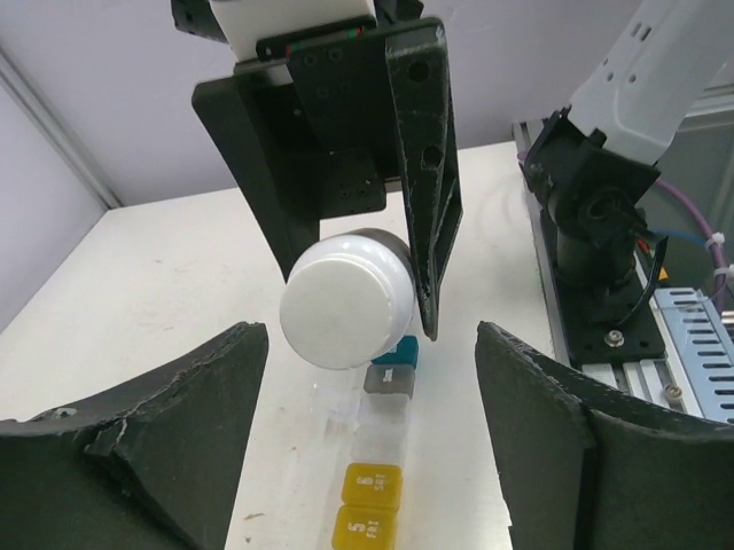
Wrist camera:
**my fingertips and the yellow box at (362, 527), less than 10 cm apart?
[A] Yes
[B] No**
[B] No

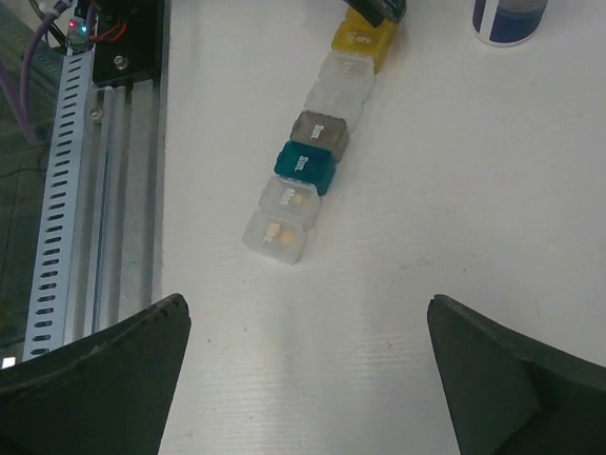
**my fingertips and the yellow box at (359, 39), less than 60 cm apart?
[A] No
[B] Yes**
[B] Yes

